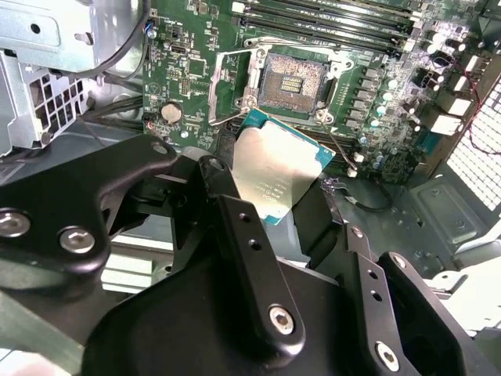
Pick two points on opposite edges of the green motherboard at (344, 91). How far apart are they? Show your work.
Physical span ≈ 30.2 cm
Edge pixels: (144, 91), (460, 91)
Span in pixels = 460 − 144 = 316 px
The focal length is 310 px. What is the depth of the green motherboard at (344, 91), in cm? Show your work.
Depth = focal length × physical span / span in pixels = 310 × 30.2 / 316 = 29.6 cm
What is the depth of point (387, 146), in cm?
33.6
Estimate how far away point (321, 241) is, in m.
0.13
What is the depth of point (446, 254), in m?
0.25
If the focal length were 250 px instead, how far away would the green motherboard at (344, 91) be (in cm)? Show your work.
Depth = focal length × physical span / span in pixels = 250 × 30.2 / 316 = 23.9 cm
